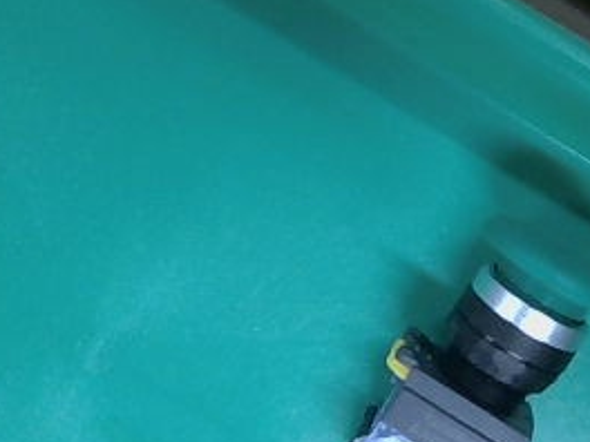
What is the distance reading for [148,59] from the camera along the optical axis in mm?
258

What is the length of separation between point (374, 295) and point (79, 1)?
9.9 cm

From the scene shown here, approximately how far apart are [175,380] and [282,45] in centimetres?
8.7

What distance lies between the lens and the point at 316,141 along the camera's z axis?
253 millimetres

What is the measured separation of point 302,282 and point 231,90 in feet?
0.162

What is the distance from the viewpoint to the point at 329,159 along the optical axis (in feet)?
0.830

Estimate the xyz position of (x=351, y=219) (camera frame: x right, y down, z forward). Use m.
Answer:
(0.014, 0.000, 0.254)

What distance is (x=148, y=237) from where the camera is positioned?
0.263 m

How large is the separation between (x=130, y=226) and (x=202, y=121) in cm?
3.2

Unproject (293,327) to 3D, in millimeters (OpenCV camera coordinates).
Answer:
(0, 26, 259)

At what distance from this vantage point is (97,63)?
26.0cm

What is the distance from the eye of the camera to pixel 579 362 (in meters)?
0.248

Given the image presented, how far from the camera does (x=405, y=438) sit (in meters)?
0.227

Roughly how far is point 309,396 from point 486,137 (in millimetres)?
78

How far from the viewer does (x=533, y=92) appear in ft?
0.747

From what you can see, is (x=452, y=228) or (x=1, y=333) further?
(x=1, y=333)

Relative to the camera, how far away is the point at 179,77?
0.843 ft

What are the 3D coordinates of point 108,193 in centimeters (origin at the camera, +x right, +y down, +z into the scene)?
(-4.5, -0.7, 26.4)

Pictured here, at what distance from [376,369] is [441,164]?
54mm
